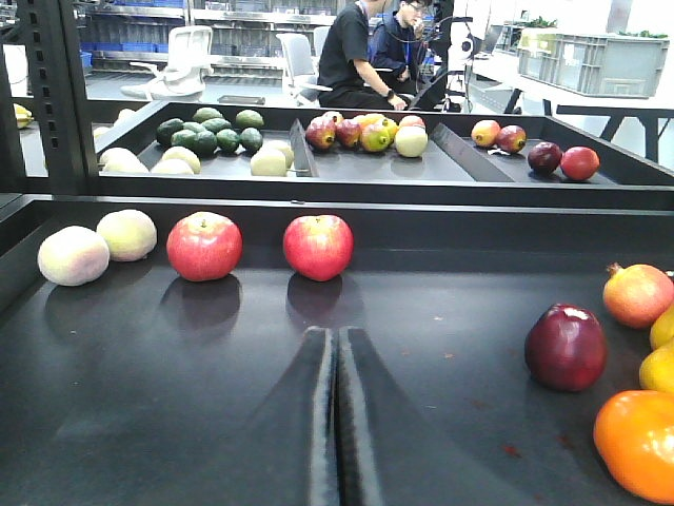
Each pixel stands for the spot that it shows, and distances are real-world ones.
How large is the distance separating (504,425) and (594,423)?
8.7 cm

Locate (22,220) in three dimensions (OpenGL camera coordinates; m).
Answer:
(-0.450, 0.024, -0.761)

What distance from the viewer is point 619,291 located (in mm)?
636

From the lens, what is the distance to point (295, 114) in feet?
5.200

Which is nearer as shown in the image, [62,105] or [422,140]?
[62,105]

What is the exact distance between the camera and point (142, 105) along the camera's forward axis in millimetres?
1560

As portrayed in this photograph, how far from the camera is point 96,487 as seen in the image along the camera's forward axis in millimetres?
408

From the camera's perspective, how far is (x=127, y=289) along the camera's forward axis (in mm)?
692

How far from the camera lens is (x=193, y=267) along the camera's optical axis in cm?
68.5

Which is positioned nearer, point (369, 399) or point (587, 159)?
point (369, 399)

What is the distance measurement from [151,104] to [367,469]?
156.1 centimetres

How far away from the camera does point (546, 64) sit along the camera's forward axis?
7.745ft

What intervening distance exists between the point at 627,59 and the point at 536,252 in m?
1.539

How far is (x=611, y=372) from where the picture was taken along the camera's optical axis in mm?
574

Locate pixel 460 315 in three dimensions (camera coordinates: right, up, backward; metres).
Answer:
(0.162, -0.101, -0.672)

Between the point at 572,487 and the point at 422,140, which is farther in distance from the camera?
the point at 422,140

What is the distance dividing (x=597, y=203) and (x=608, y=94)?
1330mm

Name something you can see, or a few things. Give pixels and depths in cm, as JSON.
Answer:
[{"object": "pomegranate", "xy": [636, 294], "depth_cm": 62.0}, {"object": "dark red apple", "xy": [565, 348], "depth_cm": 50.7}]
